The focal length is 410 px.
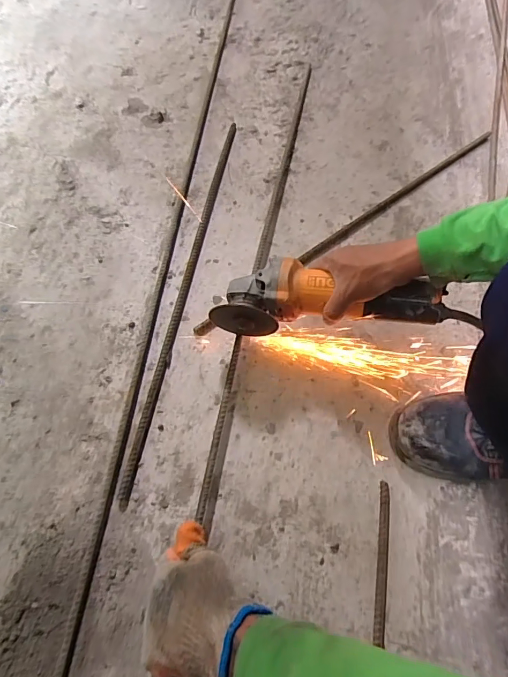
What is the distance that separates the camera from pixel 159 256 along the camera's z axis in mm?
648

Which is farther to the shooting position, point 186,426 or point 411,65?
point 411,65

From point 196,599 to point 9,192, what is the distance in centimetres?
69.6

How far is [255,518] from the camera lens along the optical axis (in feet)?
1.573

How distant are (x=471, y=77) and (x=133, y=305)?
849 millimetres

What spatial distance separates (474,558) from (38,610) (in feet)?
1.574

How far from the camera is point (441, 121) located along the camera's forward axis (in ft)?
2.650

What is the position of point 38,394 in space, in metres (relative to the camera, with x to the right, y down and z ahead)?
(-0.285, 0.074, 0.540)

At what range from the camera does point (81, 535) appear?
464 mm

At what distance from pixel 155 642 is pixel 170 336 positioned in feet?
1.144

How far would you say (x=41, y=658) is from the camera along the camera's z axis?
0.413m

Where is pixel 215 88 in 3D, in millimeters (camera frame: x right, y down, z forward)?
(-79, -512, 835)

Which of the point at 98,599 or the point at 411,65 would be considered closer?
the point at 98,599

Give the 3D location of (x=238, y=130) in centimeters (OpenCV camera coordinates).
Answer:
(-3.0, -39.6, 77.9)

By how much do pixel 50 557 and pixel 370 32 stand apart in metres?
1.164

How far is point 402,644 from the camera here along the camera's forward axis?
1.395 feet

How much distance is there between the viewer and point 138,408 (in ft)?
1.766

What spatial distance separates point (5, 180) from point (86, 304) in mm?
311

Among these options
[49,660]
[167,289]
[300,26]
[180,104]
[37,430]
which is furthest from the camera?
[300,26]

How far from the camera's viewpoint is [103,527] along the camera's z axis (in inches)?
18.20

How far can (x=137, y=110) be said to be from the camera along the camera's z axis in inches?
31.82

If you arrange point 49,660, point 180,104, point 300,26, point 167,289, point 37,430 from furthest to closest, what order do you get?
point 300,26
point 180,104
point 167,289
point 37,430
point 49,660

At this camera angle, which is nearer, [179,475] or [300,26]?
[179,475]
